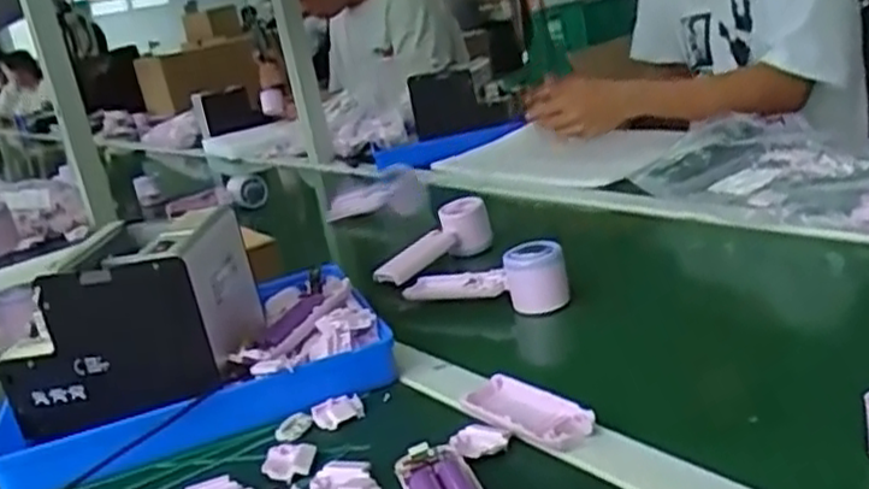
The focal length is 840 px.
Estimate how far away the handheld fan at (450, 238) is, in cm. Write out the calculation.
Edge pixels: (372, 275), (491, 227)
Real size ≈ 15.0 cm
Size in pixels = √((491 − 372)² + (275 − 227)²) = 128 px
Depth = focal length × real size ÷ size in pixels = 840 × 15.0 ÷ 128 = 98.4 cm
